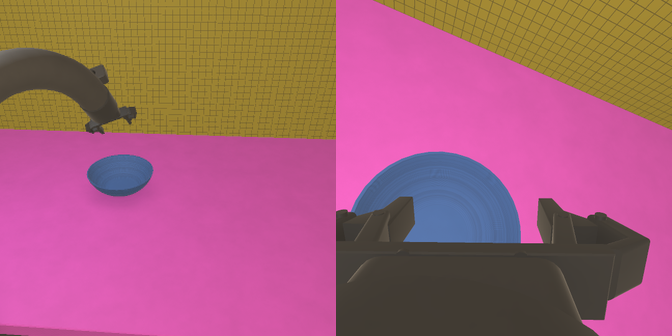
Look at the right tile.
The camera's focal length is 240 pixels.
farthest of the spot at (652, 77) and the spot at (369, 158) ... the spot at (652, 77)
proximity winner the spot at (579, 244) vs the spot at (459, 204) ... the spot at (579, 244)
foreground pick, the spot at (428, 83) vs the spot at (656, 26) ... the spot at (428, 83)
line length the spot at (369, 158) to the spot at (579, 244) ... 11.3 inches
